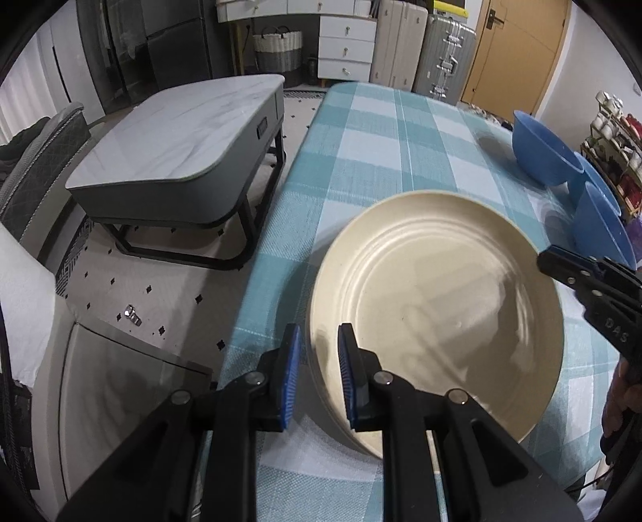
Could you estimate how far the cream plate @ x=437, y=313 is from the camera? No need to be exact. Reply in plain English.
The camera sees the cream plate @ x=437, y=313 at a depth of 16 cm.
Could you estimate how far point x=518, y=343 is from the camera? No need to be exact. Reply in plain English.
The camera sees point x=518, y=343 at a depth of 14 cm.
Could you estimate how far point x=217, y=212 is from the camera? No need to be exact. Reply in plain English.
The camera sees point x=217, y=212 at a depth of 47 cm.
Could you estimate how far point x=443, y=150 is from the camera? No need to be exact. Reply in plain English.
The camera sees point x=443, y=150 at a depth of 29 cm.
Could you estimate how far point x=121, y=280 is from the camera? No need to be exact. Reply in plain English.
The camera sees point x=121, y=280 at a depth of 63 cm.
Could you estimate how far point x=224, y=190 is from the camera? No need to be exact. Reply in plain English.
The camera sees point x=224, y=190 at a depth of 45 cm.
